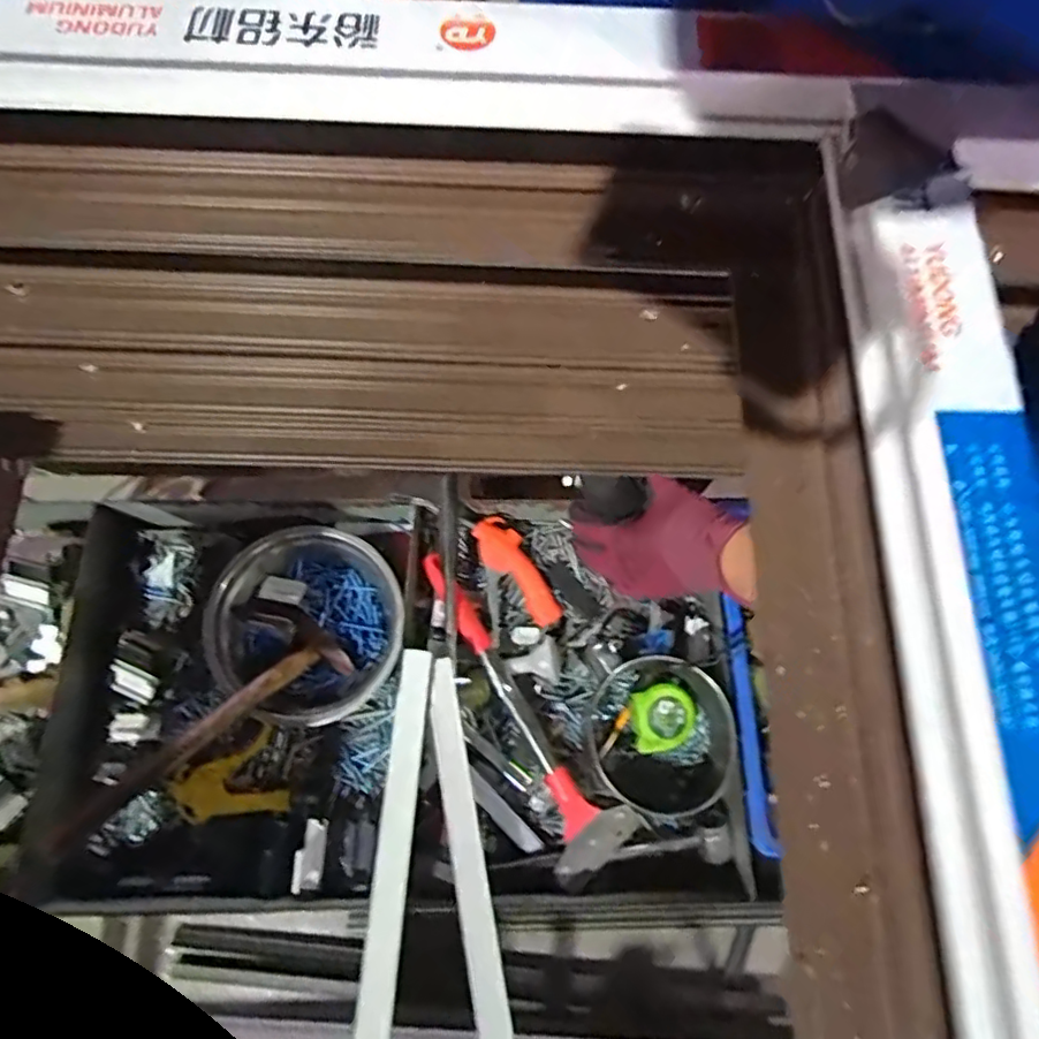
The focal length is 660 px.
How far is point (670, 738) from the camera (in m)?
0.633
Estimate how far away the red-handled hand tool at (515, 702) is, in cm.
70.0
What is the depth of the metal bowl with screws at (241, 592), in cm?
72.2
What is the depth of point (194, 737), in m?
0.631
